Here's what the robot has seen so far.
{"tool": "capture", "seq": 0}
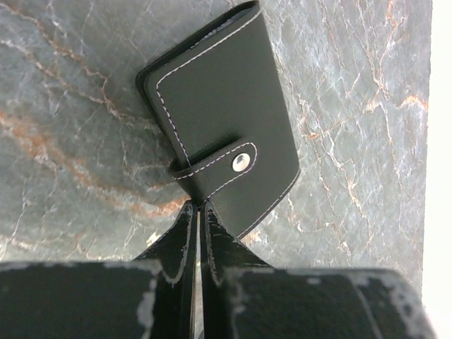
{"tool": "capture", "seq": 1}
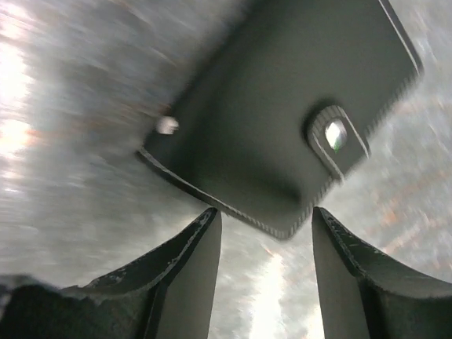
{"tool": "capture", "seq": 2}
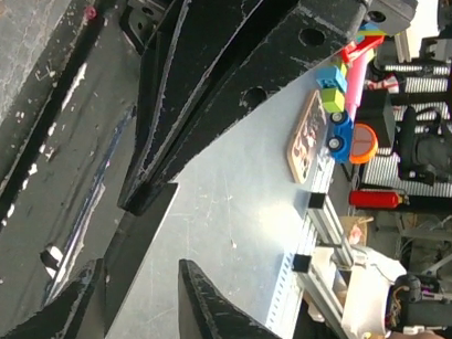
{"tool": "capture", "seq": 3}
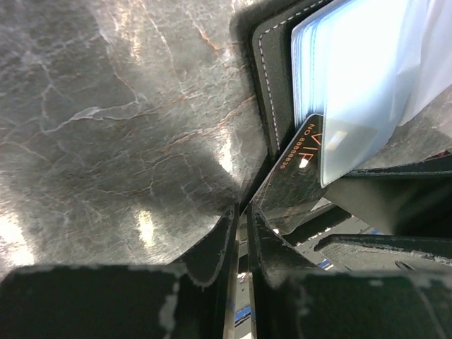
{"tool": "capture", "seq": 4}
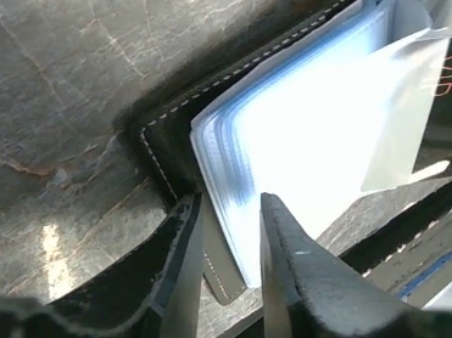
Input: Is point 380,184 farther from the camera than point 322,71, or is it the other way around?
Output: point 380,184
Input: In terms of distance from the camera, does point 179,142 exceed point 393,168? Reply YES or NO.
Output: NO
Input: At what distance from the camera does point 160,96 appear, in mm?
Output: 125 millimetres
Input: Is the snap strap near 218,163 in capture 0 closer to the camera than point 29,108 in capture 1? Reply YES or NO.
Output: NO
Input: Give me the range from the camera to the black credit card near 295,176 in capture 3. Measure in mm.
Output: 146 millimetres
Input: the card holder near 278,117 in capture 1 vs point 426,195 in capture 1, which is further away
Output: point 426,195 in capture 1
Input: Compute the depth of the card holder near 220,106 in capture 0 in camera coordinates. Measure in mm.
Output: 139 millimetres
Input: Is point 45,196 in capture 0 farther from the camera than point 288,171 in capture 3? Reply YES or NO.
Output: NO
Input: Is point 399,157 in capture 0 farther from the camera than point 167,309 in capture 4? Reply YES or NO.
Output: YES
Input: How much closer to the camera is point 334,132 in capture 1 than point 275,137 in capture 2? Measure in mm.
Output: 538 millimetres
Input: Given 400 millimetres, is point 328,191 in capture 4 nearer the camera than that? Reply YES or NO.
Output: YES
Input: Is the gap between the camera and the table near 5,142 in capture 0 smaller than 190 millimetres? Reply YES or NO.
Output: YES
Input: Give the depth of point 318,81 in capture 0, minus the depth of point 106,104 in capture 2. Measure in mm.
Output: -165 millimetres
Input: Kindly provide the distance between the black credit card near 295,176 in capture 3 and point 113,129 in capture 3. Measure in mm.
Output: 88 millimetres
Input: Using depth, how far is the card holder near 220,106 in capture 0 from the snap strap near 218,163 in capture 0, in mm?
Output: 26 millimetres
